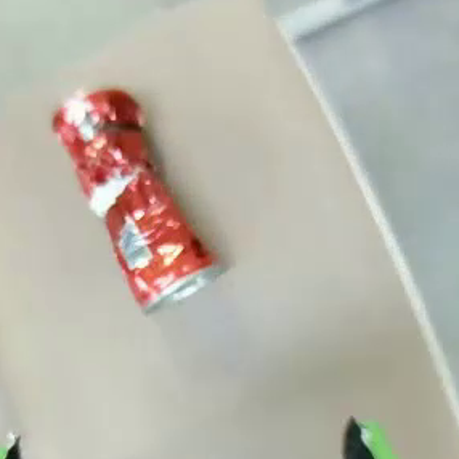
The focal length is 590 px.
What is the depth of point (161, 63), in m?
0.358
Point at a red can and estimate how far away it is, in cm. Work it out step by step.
Position in the image: (134, 201)
Edges: (95, 213), (161, 180)
Apparent size = sqrt((161 - 95)**2 + (213 - 180)**2) = 74 px
Real size ~ 4.1 cm
Depth = focal length * real size / apparent size = 590 * 4.1 / 74 = 32.7 cm
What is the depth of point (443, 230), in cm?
107.5
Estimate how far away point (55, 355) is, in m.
0.378
